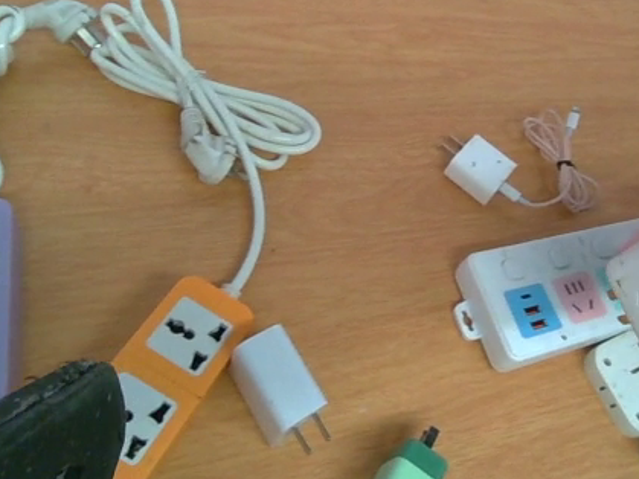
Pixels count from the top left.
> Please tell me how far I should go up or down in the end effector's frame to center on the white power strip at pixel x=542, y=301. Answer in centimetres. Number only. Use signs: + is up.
-17.7
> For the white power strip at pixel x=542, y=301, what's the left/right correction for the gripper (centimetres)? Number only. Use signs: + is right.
9.5
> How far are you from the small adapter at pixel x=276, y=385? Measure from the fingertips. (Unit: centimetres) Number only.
23.0
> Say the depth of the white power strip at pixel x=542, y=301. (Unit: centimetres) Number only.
40.8
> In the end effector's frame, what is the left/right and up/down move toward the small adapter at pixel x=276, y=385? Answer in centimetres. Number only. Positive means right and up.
(-6.5, -15.3)
